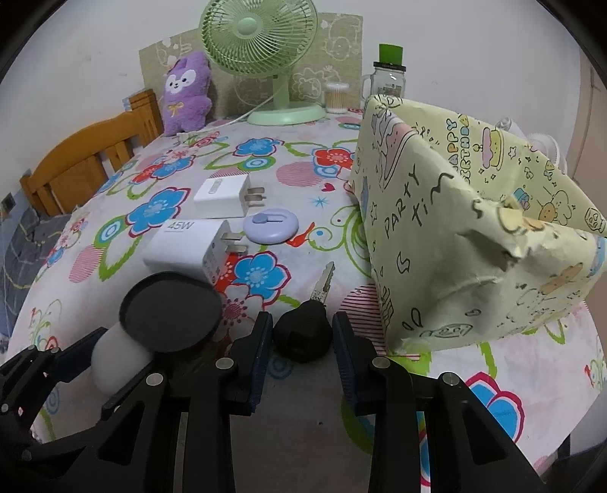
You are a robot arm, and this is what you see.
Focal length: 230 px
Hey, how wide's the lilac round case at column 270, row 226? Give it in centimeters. 4.3 cm.
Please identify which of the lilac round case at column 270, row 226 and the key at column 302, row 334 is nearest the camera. The key.
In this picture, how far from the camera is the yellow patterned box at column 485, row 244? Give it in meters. 0.045 m.
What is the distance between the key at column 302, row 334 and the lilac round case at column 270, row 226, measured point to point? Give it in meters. 0.092 m.
